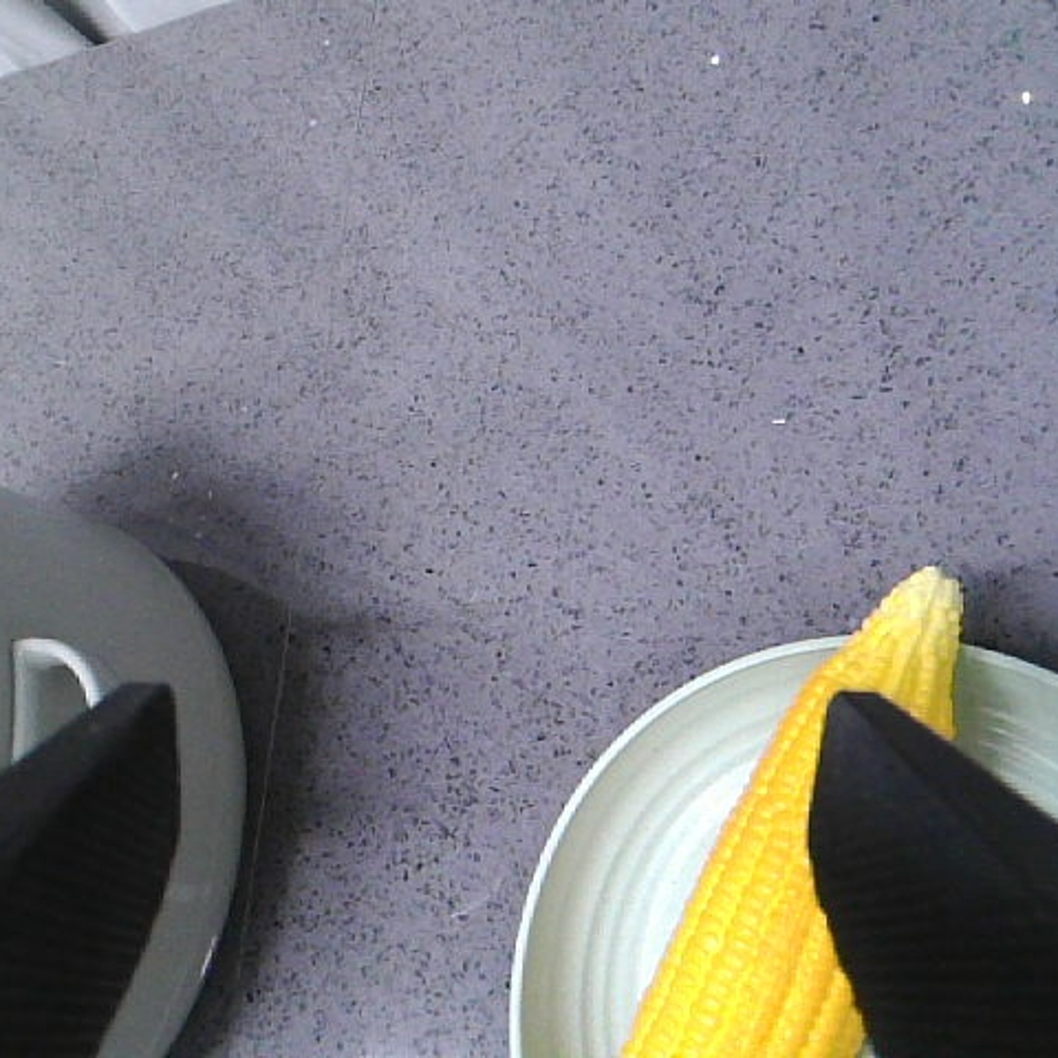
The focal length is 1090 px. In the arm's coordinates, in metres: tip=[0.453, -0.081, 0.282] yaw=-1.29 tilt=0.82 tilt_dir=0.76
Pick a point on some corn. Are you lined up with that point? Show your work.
Corn: pixel (748, 986)
Spot straight below the gripper: (836, 843)
Error right in the image ≈ -0.015 m
Error up in the image ≈ -0.034 m
Image right, in the arm's axes = (cos(yaw), sin(yaw)) = (cos(-1.29), sin(-1.29)) = (0.277, -0.961)
Image up, in the arm's axes = (-sin(yaw), cos(yaw)) = (0.961, 0.277)
Move = error right × image right + error up × image up = -0.015 × (0.277, -0.961) + (-0.034) × (0.961, 0.277) = (-0.037, 0.005) m
New position = tip + move = (0.453, -0.081) + (-0.037, 0.005) = (0.416, -0.076) m
Distance to move = √((-0.037)² + 0.005²) = 0.037 m
Lined up (within 0.02 m)? 0.037 ≥ 0.02, so no
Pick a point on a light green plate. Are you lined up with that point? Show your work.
Light green plate: pixel (633, 832)
Spot straight below the gripper: (836, 843)
Error right in the image ≈ -0.055 m
Error up in the image ≈ 0.002 m
Image right, in the arm's axes = (cos(yaw), sin(yaw)) = (cos(-1.29), sin(-1.29)) = (0.277, -0.961)
Image up, in the arm's axes = (-sin(yaw), cos(yaw)) = (0.961, 0.277)
Move = error right × image right + error up × image up = -0.055 × (0.277, -0.961) + 0.002 × (0.961, 0.277) = (-0.013, 0.053) m
New position = tip + move = (0.453, -0.081) + (-0.013, 0.053) = (0.440, -0.028) m
Distance to move = √((-0.013)² + 0.053²) = 0.055 m
Lined up (within 0.02 m)? 0.055 ≥ 0.02, so no
